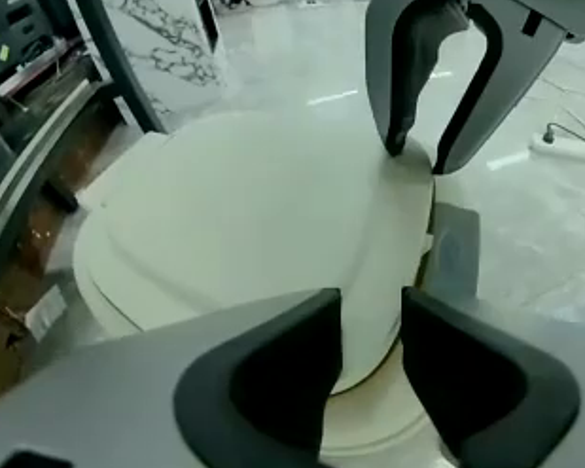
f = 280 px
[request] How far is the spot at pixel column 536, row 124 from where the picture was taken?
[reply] 65.5 centimetres
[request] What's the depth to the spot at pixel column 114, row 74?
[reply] 56.9 centimetres
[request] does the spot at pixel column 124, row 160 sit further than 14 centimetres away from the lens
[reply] Yep
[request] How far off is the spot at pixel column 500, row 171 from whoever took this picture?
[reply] 61.9 centimetres
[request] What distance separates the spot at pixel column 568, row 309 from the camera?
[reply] 40.9 centimetres
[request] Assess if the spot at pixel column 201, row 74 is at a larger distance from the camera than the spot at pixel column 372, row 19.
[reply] Yep
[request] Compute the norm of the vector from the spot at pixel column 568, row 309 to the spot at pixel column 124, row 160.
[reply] 73.9 centimetres
